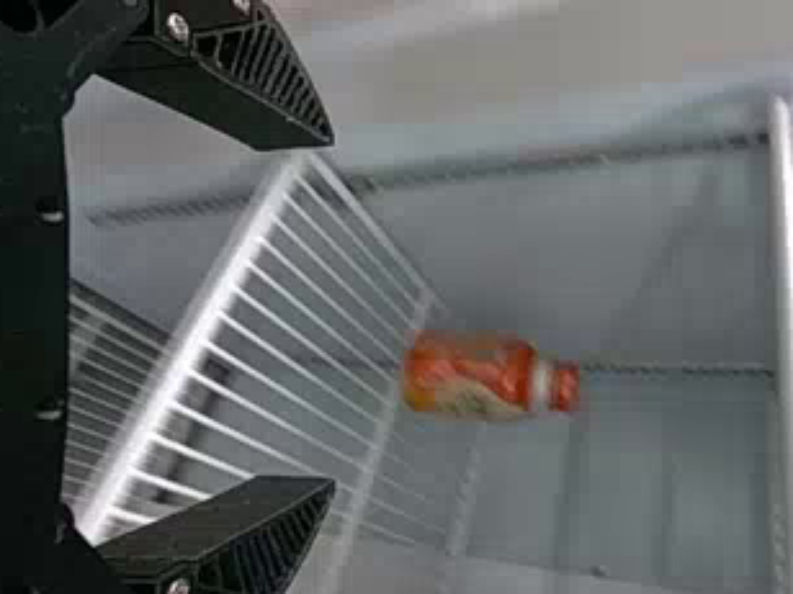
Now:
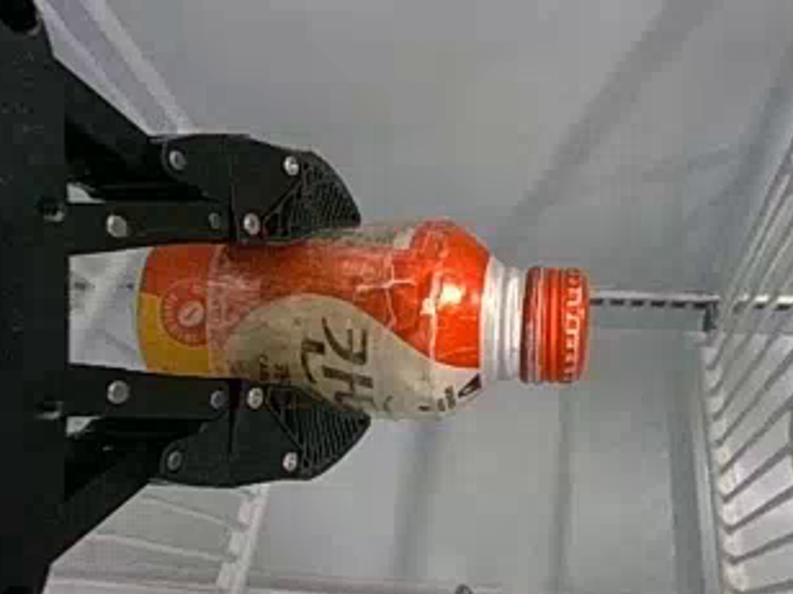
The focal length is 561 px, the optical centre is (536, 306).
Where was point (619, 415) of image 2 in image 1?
[711, 453]
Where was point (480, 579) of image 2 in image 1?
[608, 565]
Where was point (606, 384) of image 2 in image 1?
[702, 430]
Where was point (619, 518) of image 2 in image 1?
[708, 529]
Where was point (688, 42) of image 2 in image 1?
[696, 234]
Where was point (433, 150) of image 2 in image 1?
[561, 290]
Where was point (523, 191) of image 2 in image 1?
[620, 308]
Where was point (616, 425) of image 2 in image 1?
[708, 461]
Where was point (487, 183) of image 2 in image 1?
[596, 305]
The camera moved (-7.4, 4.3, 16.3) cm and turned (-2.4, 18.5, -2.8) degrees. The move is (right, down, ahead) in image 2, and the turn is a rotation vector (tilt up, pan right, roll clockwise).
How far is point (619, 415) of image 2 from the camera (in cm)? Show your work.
Match in image 1: (711, 453)
Lens distortion: small
With the camera's turn undone = (711, 453) rotated by (2.4, -18.5, 2.8) degrees = (517, 426)
Disparity in x = 517 − 619 = -102 px
Pixels from centre = 517 − 536 = -19 px
Depth = (focal length × move right − pixels from centre × move ahead) ÷ disparity = (561 × (-7.4) − (-19) × 16.3) ÷ (-102) = (-4151.4 − (-309.7)) ÷ (-102) = -3841.7 ÷ (-102) = 37.7 cm
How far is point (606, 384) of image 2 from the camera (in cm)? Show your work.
Match in image 1: (702, 430)
Lens distortion: small
With the camera's turn undone = (702, 430) rotated by (2.4, -18.5, 2.8) degrees = (510, 404)
Disparity in x = 510 − 606 = -96 px
Pixels from centre = 510 − 536 = -26 px
Depth = (focal length × move right − pixels from centre × move ahead) ÷ disparity = (561 × (-7.4) − (-26) × 16.3) ÷ (-96) = (-4151.4 − (-423.8)) ÷ (-96) = -3727.6 ÷ (-96) = 38.8 cm
